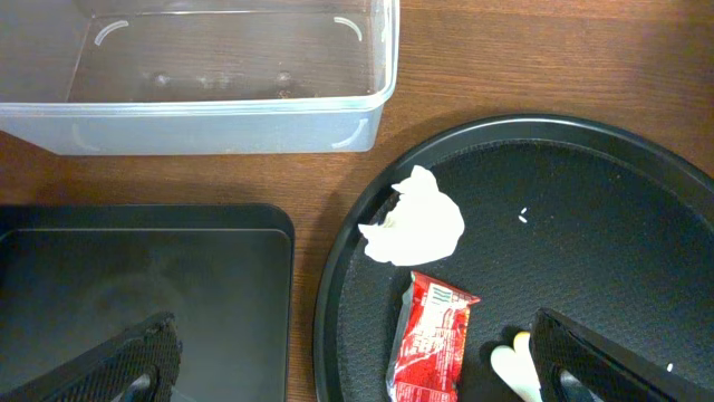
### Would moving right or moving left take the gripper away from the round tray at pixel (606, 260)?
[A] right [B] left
B

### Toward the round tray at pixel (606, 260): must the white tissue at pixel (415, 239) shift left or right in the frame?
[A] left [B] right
B

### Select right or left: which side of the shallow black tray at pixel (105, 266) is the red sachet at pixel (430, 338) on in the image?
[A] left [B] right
B

